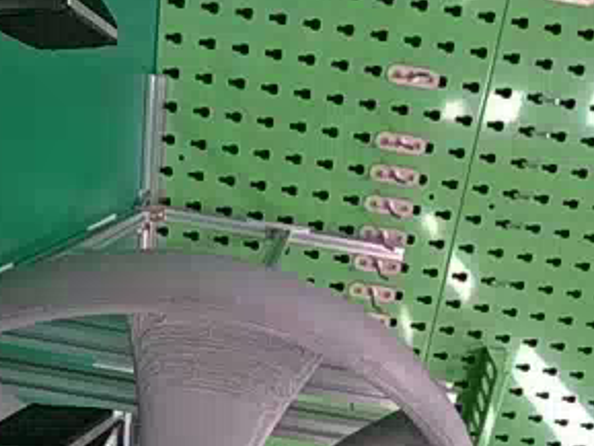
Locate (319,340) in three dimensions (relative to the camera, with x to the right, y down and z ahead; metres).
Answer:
(0.009, 0.043, 0.164)

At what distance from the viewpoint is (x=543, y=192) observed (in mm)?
669

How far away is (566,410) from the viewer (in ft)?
2.479

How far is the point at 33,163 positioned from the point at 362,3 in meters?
0.470

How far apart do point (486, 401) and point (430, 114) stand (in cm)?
47.7

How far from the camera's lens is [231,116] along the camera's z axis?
703 mm

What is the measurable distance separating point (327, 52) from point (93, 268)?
1.862ft

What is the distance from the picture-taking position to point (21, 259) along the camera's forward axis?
1.546ft

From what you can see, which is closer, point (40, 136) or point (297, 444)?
point (40, 136)

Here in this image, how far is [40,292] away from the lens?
162mm

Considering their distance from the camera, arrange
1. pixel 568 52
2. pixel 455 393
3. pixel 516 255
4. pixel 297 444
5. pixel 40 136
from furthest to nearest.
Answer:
1. pixel 297 444
2. pixel 455 393
3. pixel 516 255
4. pixel 568 52
5. pixel 40 136

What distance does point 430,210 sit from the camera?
2.279 ft

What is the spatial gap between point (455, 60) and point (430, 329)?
1.438 feet

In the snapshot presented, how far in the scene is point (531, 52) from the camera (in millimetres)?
622

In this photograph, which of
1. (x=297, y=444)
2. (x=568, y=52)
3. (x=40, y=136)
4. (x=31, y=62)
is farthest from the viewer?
(x=297, y=444)

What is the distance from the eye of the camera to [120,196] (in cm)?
65.3

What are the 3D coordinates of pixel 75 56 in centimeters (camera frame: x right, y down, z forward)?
(-23.7, -17.9, 49.8)

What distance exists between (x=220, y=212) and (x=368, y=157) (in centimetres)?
25.5

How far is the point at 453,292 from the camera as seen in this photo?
72.4cm

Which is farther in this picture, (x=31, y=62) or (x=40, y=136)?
(x=40, y=136)

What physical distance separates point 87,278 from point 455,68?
619 mm

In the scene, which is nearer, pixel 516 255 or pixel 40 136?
pixel 40 136

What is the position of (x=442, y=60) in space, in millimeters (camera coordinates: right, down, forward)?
(217, -241, 639)
